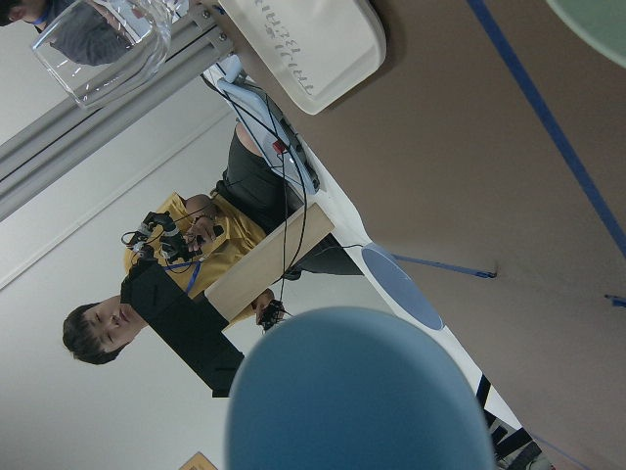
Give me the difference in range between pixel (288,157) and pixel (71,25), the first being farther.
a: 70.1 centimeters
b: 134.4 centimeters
a: 70.1 centimeters

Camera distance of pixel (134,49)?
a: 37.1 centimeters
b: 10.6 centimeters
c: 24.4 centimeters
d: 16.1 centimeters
a: 37.1 centimeters

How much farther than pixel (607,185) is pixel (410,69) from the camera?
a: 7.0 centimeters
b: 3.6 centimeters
a: 7.0 centimeters

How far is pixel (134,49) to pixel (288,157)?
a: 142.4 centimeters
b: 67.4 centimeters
b: 67.4 centimeters

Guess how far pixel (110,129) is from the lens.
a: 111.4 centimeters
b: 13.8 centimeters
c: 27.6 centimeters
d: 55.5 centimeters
d: 55.5 centimeters

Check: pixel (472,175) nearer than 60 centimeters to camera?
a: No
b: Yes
b: Yes

